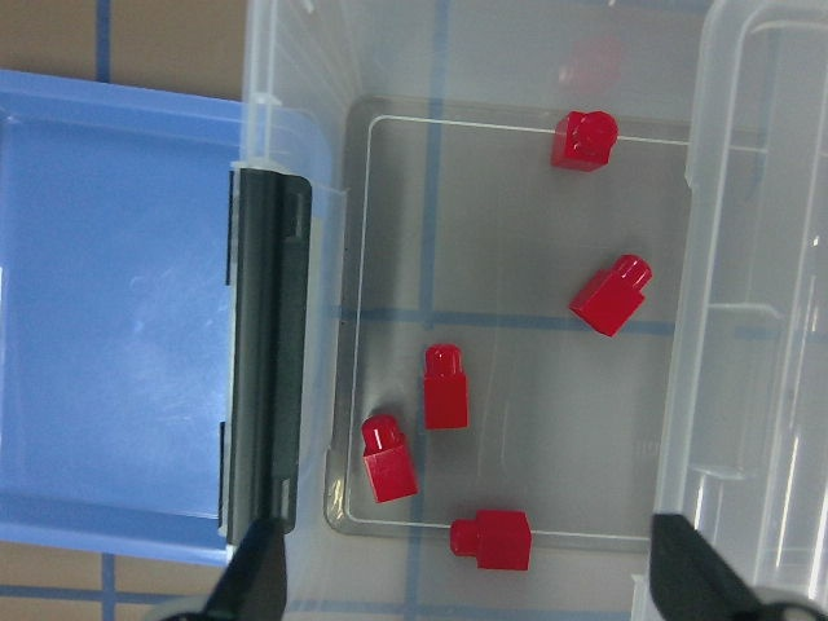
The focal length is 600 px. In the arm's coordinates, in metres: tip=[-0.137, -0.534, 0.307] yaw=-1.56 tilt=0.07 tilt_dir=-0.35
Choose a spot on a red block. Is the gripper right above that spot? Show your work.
Red block: at (611, 296)
Where the gripper would land: (429, 378)
Error right in the image ≈ 0.126 m
Error up in the image ≈ 0.054 m
Image right, in the arm's axes = (cos(yaw), sin(yaw)) = (cos(-1.56), sin(-1.56)) = (0.011, -1.000)
Image up, in the arm's axes = (-sin(yaw), cos(yaw)) = (1.000, 0.011)
Move = error right · image right + error up · image up = 0.126 · (0.011, -1.000) + 0.054 · (1.000, 0.011) = (0.055, -0.125) m
Target = tip + move = (-0.137, -0.534) + (0.055, -0.125) = (-0.082, -0.659) m
Distance to move = √(0.055² + (-0.125)²) = 0.137 m
Lined up (within 0.02 m)? 0.137 ≥ 0.02, so no
